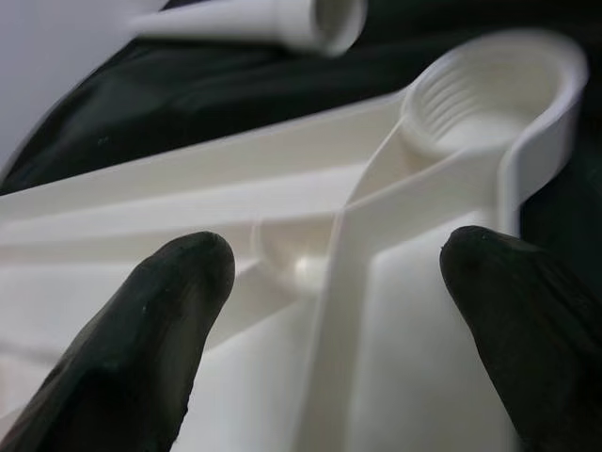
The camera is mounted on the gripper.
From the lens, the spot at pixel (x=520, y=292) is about 69 mm away.
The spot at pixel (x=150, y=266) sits 74 mm from the camera.
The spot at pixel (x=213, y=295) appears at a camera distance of 90 mm.
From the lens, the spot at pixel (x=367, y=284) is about 141 mm away.
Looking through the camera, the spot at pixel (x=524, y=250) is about 72 mm away.
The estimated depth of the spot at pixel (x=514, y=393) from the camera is 73 mm.
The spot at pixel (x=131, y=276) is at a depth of 75 mm.
